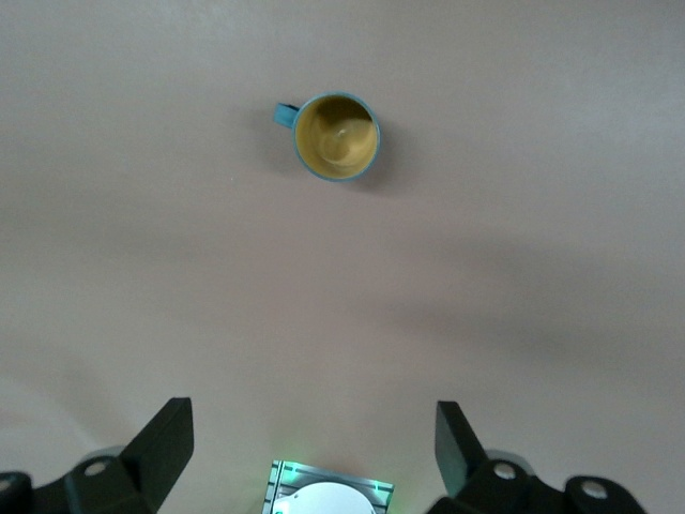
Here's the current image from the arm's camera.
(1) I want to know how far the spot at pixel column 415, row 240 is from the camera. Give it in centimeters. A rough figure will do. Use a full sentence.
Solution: The range from the camera to the spot at pixel column 415, row 240 is 52 centimeters.
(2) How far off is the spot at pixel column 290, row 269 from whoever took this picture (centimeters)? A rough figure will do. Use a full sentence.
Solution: From where the picture was taken, the spot at pixel column 290, row 269 is about 54 centimeters away.
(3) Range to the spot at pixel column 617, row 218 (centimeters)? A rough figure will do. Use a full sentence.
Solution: The depth of the spot at pixel column 617, row 218 is 49 centimeters.
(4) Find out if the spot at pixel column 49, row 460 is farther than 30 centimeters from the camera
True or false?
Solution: True.
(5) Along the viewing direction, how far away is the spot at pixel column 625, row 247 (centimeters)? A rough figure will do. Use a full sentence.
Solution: In camera coordinates, the spot at pixel column 625, row 247 has a depth of 51 centimeters.
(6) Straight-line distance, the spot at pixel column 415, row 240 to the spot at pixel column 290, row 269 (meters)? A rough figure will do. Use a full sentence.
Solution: The actual distance between the spot at pixel column 415, row 240 and the spot at pixel column 290, row 269 is close to 0.16 meters.
